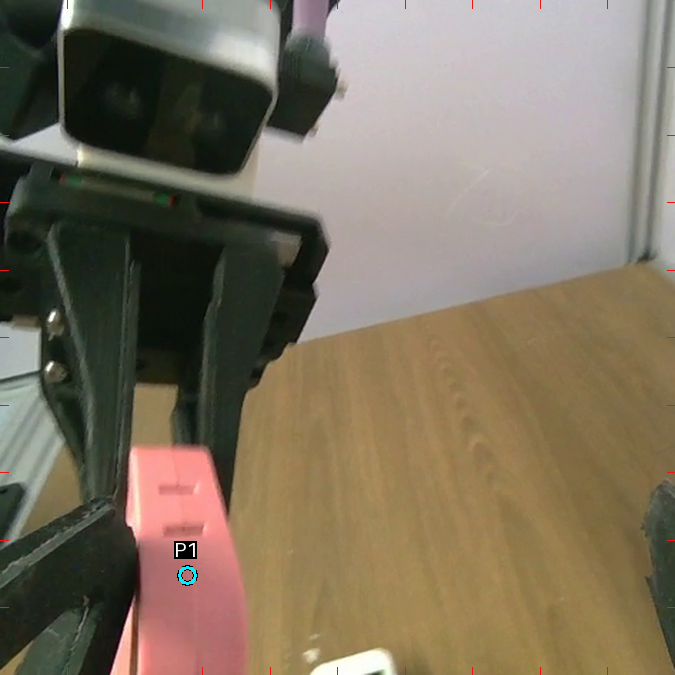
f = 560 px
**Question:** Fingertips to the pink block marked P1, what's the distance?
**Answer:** 3.6 cm

